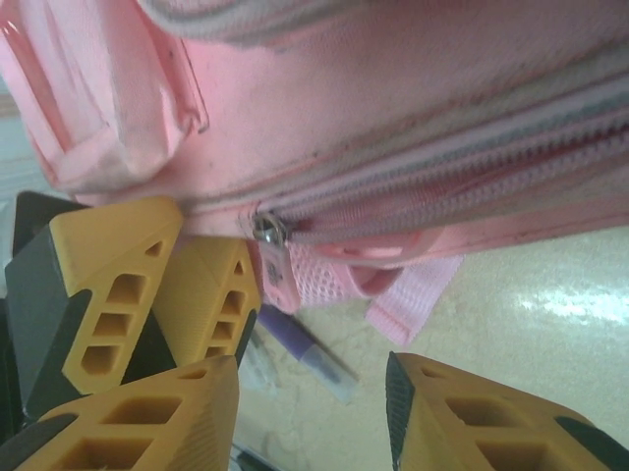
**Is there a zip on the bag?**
Yes, a zip runs along the bag.

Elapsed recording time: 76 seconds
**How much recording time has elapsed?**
76 seconds

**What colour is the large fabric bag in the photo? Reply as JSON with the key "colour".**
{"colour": "pink"}

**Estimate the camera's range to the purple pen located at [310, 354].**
Around 23.8 cm.

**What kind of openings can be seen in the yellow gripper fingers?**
The yellow fingers have a row of angular cut-out holes separated by ribs.

